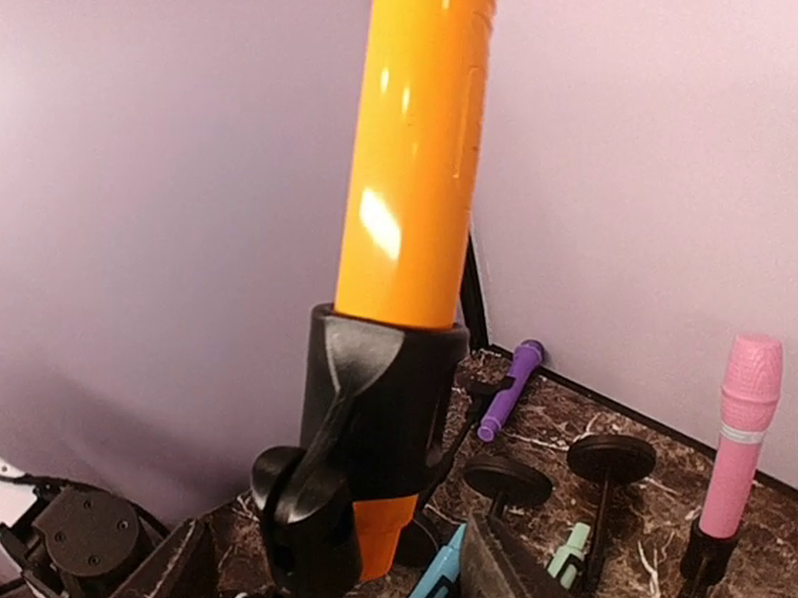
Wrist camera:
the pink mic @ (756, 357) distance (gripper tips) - 297mm
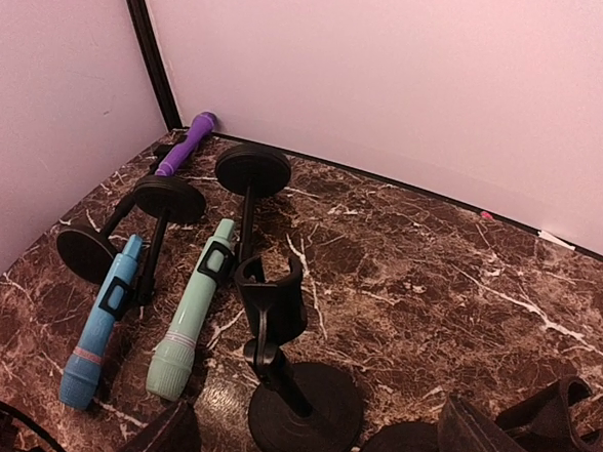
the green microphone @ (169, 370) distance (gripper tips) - 282mm
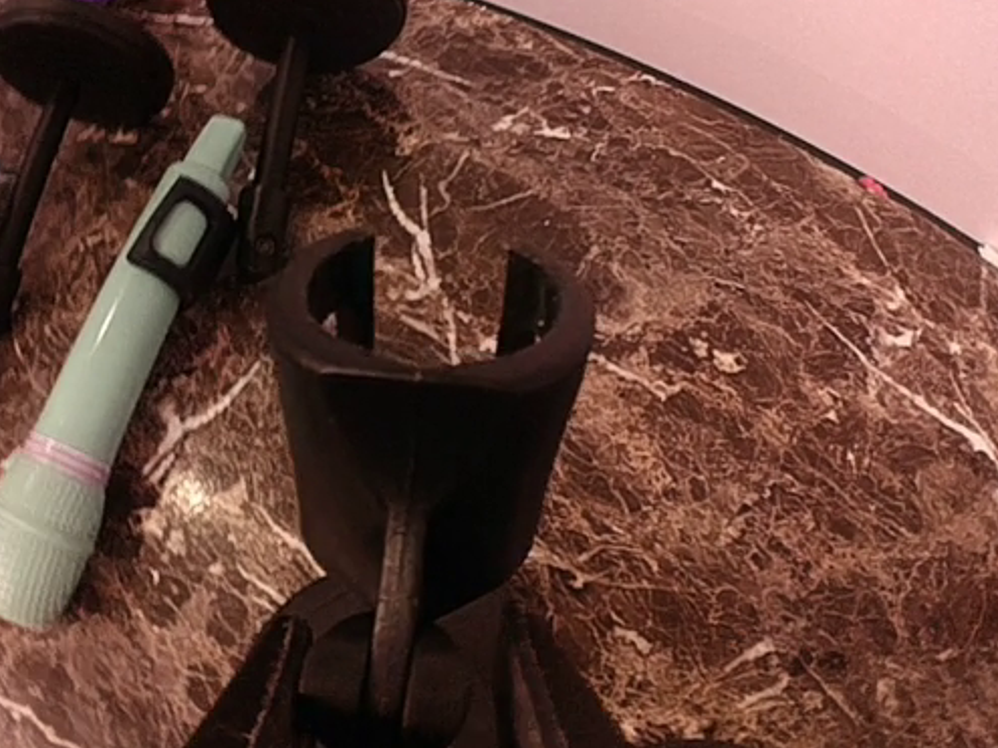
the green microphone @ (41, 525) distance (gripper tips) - 178mm
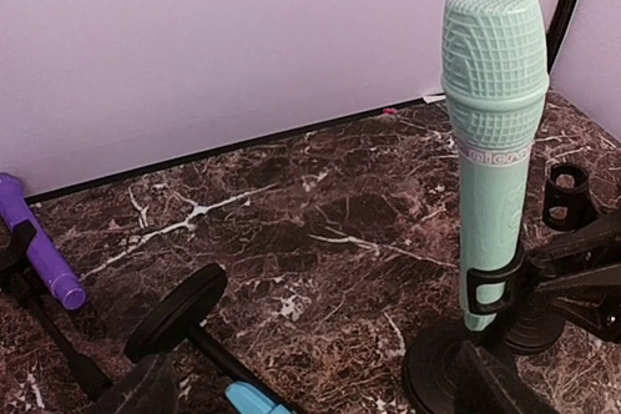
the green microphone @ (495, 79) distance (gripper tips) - 115mm
